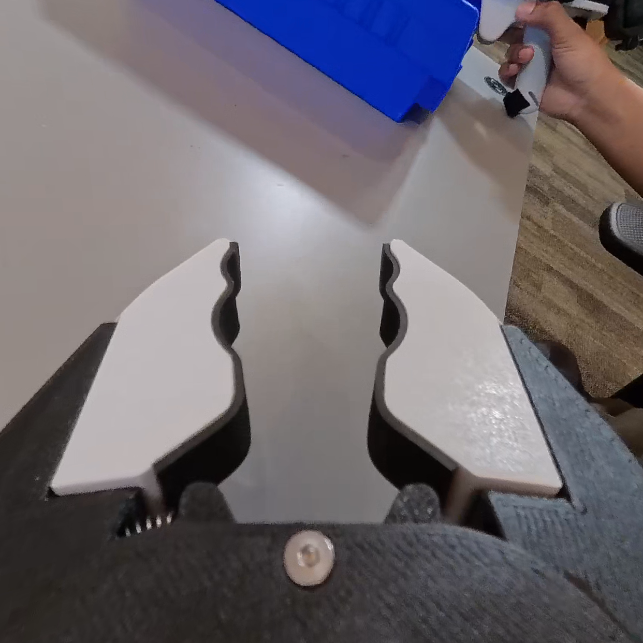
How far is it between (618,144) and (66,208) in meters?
0.474

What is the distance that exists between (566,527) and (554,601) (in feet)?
0.042

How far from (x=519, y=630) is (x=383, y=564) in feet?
0.049

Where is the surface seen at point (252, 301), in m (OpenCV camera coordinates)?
(-0.034, -0.012, 0.207)

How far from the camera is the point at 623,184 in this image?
97.40 inches

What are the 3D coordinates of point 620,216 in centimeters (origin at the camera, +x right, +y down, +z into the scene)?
(24.3, -8.9, 33.5)

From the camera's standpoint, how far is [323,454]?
0.188m

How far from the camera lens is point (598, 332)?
1.589 meters

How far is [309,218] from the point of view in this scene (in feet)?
0.819

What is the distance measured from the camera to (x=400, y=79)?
1.025 ft

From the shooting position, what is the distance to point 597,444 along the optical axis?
0.071 meters

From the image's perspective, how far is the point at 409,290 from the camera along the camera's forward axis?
0.103 m

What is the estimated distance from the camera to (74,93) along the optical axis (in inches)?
8.60

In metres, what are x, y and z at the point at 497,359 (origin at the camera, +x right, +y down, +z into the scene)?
(0.035, 0.006, 0.085)

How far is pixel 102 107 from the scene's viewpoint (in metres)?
0.222
